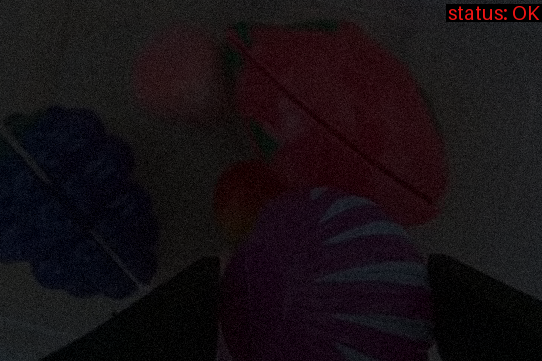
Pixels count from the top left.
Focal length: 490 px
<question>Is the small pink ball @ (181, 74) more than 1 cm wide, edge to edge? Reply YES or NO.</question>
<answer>YES</answer>
